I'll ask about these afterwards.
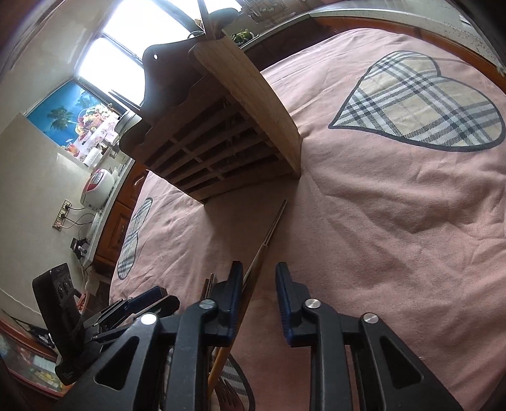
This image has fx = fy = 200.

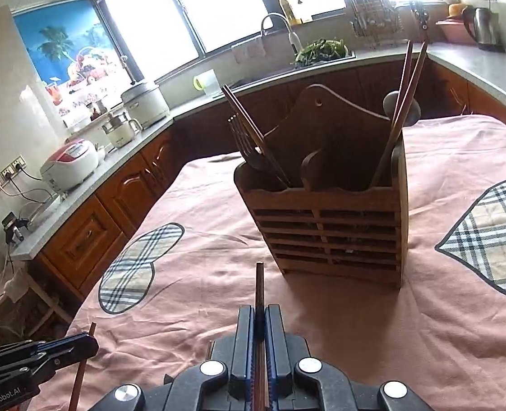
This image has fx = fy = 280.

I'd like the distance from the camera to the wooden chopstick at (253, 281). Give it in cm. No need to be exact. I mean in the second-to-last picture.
About 14 centimetres.
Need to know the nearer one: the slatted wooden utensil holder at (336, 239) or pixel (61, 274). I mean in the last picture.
The slatted wooden utensil holder at (336, 239).
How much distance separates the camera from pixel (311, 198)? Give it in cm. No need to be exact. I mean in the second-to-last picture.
About 15 centimetres.
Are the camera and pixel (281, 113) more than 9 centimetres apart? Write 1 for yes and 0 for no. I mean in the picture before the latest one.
1
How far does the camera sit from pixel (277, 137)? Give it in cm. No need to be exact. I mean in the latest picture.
About 28 centimetres.
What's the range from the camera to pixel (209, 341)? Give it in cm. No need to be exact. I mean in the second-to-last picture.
About 6 centimetres.
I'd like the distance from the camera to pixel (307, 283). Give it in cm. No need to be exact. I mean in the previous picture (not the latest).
About 12 centimetres.
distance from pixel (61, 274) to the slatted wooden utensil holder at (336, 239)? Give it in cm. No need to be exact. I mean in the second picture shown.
About 106 centimetres.
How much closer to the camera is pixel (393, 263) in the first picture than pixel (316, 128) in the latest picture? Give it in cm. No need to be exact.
16 centimetres.
